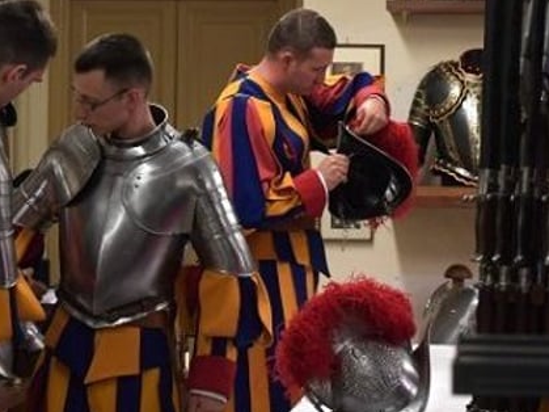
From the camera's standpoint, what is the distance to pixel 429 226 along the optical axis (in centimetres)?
779

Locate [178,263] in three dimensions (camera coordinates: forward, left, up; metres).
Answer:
(3.96, 0.21, -0.12)

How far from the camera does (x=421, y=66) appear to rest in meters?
7.76

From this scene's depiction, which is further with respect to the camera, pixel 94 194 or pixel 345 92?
pixel 345 92

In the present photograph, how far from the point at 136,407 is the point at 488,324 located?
1703 millimetres

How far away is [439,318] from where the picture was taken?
616 cm

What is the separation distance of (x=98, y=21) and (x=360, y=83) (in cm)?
476

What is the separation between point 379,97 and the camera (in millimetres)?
4801

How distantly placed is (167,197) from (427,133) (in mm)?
3677

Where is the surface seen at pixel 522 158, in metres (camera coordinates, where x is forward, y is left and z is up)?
(2.30, -0.32, 0.06)

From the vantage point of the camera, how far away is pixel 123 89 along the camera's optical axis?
3.83m

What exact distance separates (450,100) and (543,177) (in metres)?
5.18

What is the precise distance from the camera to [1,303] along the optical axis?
3.43 metres

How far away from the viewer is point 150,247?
3875mm

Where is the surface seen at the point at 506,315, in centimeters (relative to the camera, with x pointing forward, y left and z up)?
(226, -29, -14)

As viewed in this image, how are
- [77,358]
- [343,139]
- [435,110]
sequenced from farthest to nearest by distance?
[435,110] > [343,139] > [77,358]

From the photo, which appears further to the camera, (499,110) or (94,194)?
(94,194)

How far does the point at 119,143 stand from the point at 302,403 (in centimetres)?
72

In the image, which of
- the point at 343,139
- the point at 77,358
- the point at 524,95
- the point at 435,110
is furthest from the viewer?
the point at 435,110

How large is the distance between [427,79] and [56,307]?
383cm

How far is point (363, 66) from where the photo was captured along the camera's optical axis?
7.77 meters

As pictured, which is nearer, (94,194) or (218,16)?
(94,194)

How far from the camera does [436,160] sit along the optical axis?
747 cm
